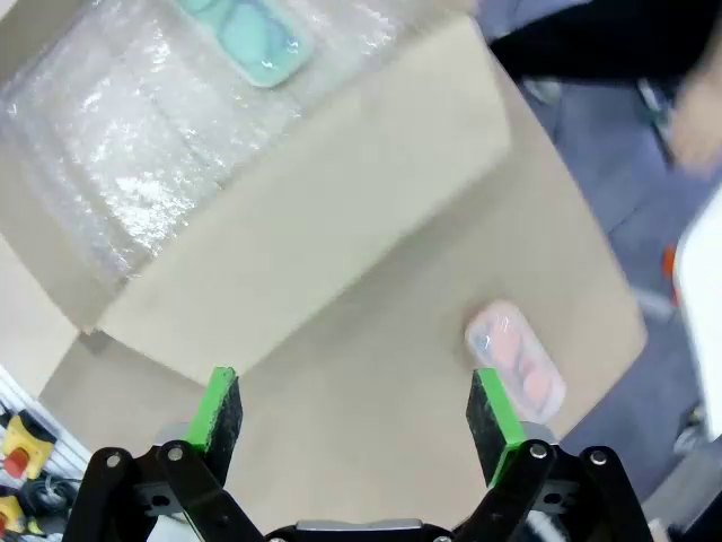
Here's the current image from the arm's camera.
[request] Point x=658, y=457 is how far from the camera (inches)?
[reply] 74 inches.
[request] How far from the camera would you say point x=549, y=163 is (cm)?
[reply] 38 centimeters.
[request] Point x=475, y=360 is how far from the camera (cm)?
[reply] 42 centimeters.
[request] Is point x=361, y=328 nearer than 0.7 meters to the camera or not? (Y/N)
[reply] Y.
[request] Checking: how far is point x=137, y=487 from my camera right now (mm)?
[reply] 81 millimeters.
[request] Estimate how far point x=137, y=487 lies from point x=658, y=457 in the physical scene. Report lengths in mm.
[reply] 2827 millimeters.
